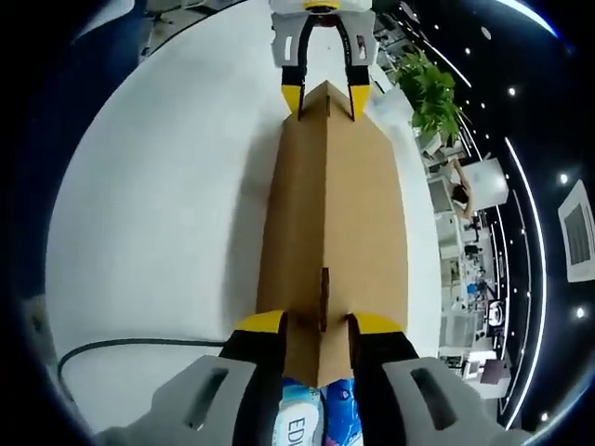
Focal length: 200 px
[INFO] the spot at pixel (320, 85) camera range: 0.201m.
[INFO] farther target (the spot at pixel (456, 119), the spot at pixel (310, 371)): The spot at pixel (456, 119).
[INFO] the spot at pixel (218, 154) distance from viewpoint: 0.174m.
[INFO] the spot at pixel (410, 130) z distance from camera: 1.051m.
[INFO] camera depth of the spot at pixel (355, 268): 0.134m.
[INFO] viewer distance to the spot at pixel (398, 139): 0.685m.
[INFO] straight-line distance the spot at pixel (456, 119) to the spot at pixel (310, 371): 0.815m.
